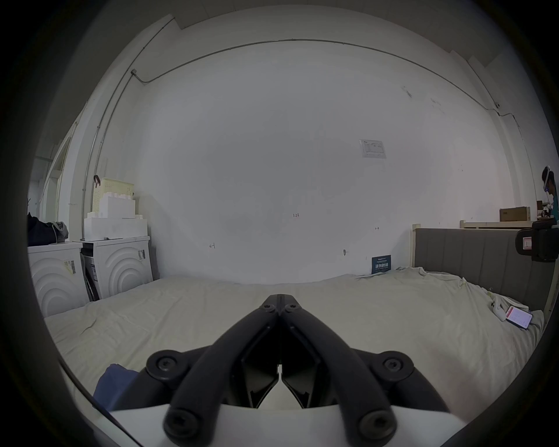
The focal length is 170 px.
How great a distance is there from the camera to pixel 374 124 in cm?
110.8

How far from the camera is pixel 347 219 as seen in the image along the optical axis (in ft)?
3.708

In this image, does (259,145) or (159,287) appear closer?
(159,287)

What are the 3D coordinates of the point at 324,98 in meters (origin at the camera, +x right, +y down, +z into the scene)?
(0.387, -1.094, 1.136)

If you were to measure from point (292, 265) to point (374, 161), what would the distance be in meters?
1.029

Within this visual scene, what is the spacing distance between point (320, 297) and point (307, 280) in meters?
0.352

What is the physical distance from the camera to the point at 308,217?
114.9cm

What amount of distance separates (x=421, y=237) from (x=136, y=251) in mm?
2152

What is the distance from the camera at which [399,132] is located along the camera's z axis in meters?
1.088

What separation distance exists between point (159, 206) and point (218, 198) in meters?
0.631

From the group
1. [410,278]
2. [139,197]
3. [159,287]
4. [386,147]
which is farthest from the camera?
[139,197]

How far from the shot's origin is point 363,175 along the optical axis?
3.680ft

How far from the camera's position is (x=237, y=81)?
1.190m

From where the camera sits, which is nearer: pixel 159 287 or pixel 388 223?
pixel 159 287

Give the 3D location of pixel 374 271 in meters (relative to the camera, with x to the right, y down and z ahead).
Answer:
(0.722, 0.365, 1.103)

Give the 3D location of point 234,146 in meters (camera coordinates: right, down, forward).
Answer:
(-0.362, -0.621, 1.190)

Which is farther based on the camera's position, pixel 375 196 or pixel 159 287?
pixel 375 196

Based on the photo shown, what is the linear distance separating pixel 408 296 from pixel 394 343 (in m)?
0.357

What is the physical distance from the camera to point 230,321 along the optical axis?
579 mm

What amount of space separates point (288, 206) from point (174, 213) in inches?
38.17

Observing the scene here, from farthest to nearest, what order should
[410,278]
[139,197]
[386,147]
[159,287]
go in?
1. [139,197]
2. [386,147]
3. [159,287]
4. [410,278]

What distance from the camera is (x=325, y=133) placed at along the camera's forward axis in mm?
1141

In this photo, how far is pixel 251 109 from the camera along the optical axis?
1180 millimetres
